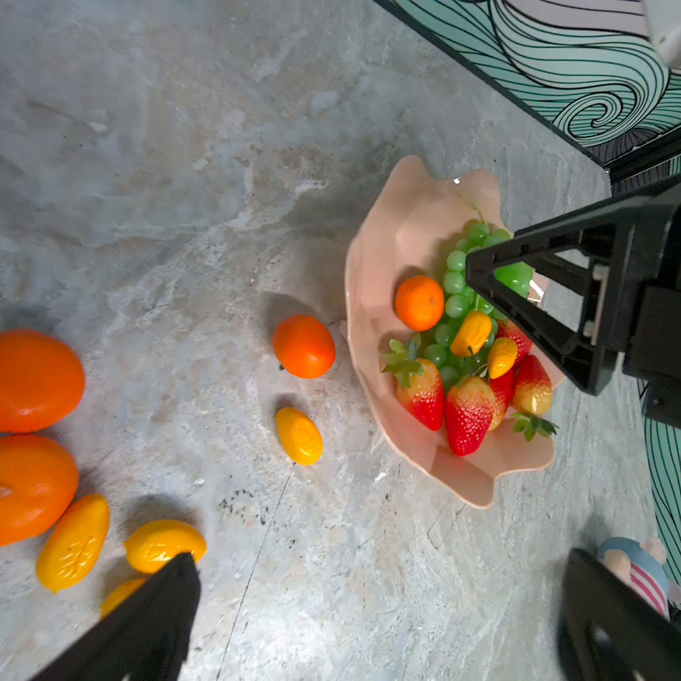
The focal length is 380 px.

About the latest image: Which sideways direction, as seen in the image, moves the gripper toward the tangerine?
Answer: left
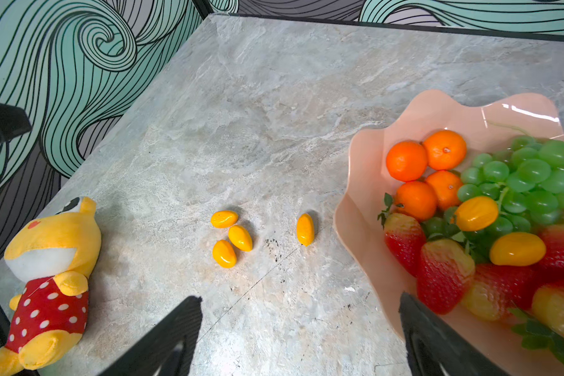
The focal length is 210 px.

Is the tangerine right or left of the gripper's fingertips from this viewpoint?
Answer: right
